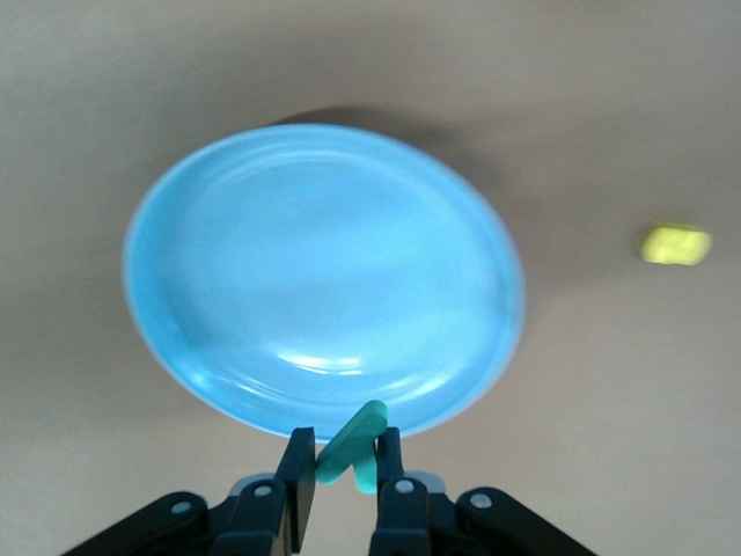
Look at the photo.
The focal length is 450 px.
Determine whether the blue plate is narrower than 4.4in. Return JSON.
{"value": false}
